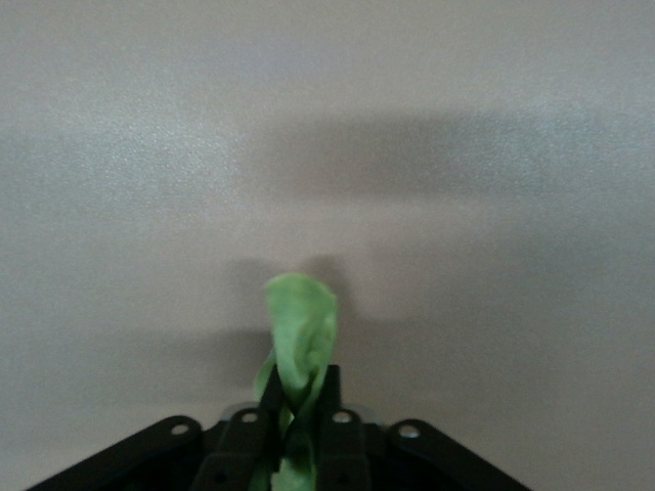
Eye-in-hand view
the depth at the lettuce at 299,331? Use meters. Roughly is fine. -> approximately 0.14 m
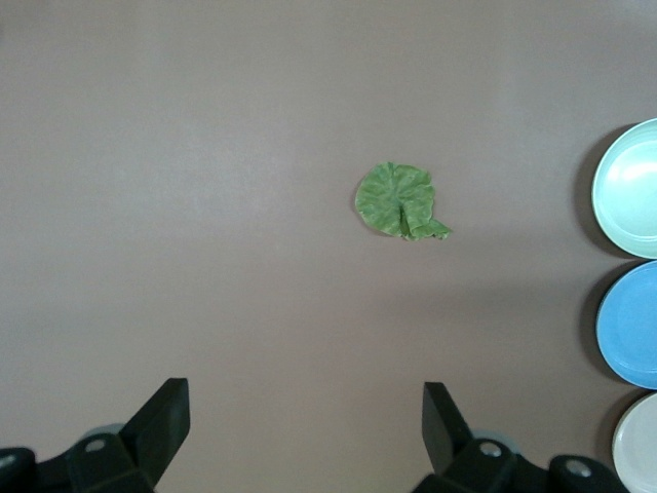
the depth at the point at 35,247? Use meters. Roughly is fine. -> approximately 0.62 m
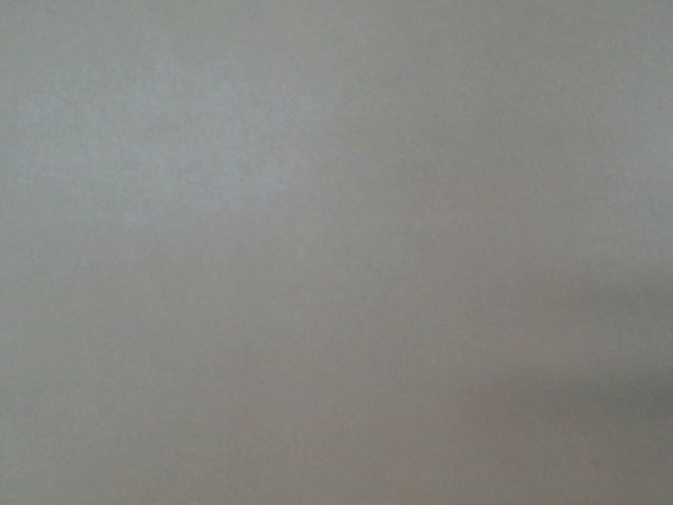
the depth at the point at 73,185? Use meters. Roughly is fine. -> approximately 0.65 m
